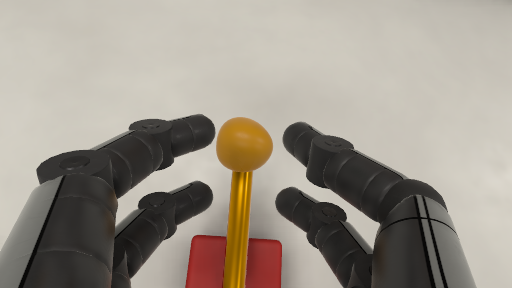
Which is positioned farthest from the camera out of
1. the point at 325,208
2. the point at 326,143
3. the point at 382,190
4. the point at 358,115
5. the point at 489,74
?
the point at 489,74

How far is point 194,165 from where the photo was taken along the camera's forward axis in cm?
34.2

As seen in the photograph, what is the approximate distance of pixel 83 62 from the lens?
15.00 inches

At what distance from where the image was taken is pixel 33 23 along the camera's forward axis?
0.398m

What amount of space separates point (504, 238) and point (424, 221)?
0.394m

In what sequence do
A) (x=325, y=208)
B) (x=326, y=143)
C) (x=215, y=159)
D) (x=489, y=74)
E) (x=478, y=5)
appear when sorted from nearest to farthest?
(x=326, y=143), (x=325, y=208), (x=215, y=159), (x=489, y=74), (x=478, y=5)

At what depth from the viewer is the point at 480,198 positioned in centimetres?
35.1

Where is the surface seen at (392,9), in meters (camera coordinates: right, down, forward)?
(0.228, -0.224, 0.451)

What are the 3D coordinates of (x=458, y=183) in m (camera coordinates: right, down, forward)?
(0.266, 0.052, 0.356)

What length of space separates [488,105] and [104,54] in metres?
0.565

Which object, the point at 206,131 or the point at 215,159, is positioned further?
the point at 215,159

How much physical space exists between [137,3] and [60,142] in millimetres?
240

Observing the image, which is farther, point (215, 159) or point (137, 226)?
point (215, 159)

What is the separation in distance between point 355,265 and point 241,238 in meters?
0.149

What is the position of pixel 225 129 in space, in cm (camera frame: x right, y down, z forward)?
(-2.4, -1.1, 21.3)

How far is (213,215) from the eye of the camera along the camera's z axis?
0.323 meters

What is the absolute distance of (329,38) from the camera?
423 millimetres

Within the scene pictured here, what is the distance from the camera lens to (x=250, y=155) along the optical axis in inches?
8.24

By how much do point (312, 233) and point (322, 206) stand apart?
1.3cm

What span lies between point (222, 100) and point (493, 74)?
419 mm

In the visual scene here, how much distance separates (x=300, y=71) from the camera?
39.9cm

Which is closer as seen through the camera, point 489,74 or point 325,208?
point 325,208

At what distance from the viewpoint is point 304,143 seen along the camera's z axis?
11.1cm
